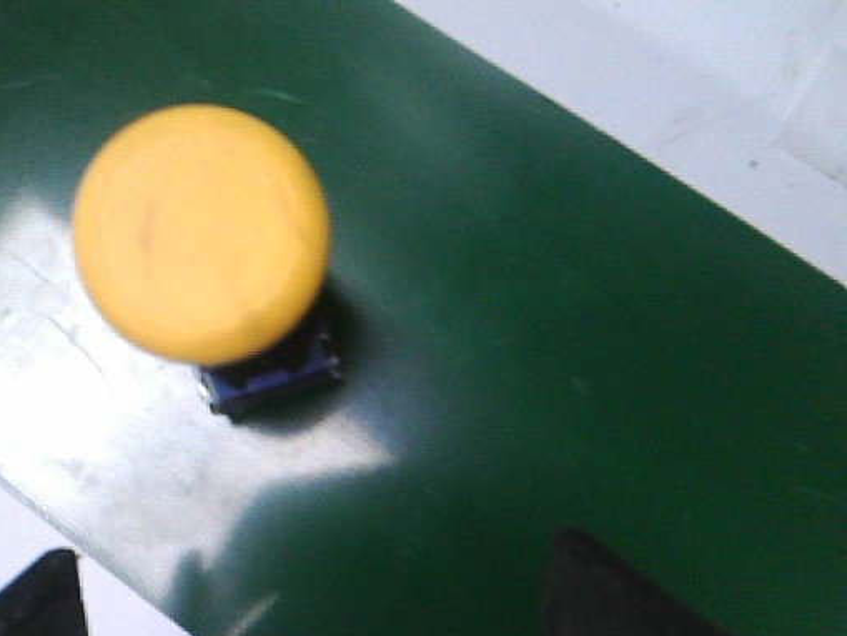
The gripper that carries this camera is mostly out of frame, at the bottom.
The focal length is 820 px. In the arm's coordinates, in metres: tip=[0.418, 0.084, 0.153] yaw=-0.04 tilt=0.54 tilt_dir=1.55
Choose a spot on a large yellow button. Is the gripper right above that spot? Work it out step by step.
Large yellow button: at (202, 215)
Where the gripper would land: (331, 580)
Error right in the picture ≈ -0.017 m
Error up in the picture ≈ 0.056 m
Picture right, in the arm's axes = (cos(yaw), sin(yaw)) = (cos(-0.04), sin(-0.04)) = (0.999, -0.040)
Picture up, in the arm's axes = (-sin(yaw), cos(yaw)) = (0.040, 0.999)
Move = error right * picture right + error up * picture up = -0.017 * (0.999, -0.040) + 0.056 * (0.040, 0.999) = (-0.015, 0.057) m
Target = tip + move = (0.418, 0.084) + (-0.015, 0.057) = (0.403, 0.141) m
Length of the move = sqrt((-0.015)^2 + 0.057^2) = 0.059 m
Lined up (within 0.02 m)? 0.059 >= 0.02, so no
